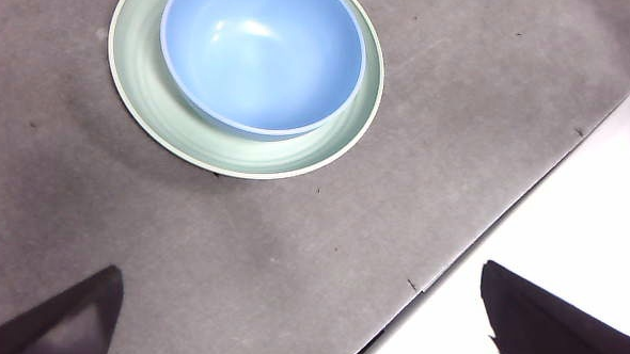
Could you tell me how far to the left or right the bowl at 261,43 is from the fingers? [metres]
0.034 to the left
